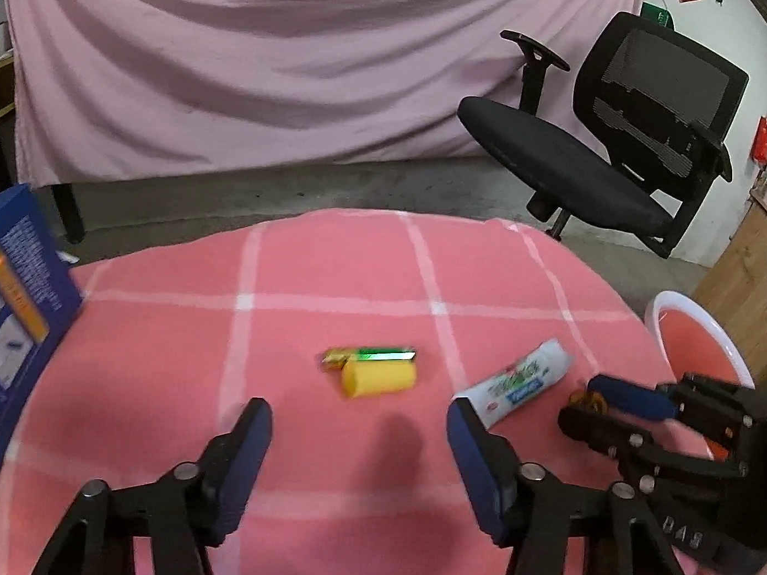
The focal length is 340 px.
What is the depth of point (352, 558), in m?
0.091
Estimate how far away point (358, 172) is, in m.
0.981
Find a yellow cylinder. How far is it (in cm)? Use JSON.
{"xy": [361, 378], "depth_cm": 13.7}
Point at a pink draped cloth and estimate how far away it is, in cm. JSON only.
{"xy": [172, 59], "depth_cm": 53.1}
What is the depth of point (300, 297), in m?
0.174
